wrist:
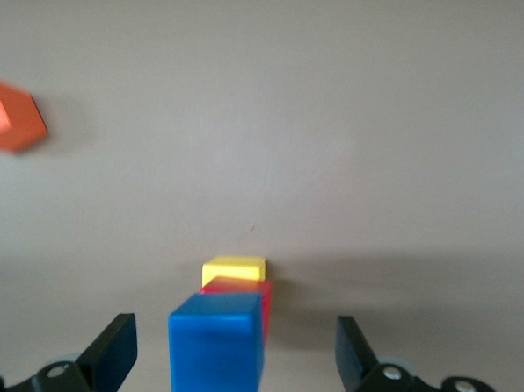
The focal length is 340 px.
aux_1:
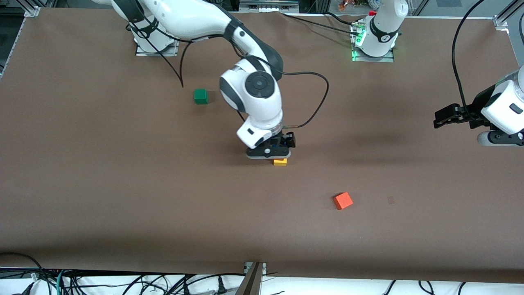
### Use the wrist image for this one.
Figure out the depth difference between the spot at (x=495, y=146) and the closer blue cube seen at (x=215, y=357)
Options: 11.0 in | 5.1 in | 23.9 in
5.1 in

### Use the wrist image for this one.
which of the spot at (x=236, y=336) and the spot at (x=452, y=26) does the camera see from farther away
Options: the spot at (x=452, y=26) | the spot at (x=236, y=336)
the spot at (x=452, y=26)

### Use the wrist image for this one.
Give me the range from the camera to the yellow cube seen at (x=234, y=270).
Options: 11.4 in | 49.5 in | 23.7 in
11.4 in

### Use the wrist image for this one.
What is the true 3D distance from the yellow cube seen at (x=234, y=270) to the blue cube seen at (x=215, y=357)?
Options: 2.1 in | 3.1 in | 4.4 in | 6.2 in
4.4 in

